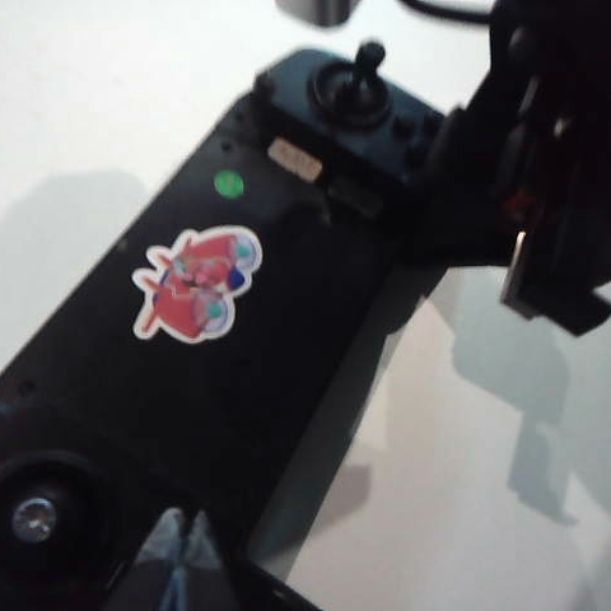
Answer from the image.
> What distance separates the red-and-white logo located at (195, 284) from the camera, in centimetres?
17.9 centimetres
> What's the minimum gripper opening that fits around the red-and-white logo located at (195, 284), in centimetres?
3.5 centimetres
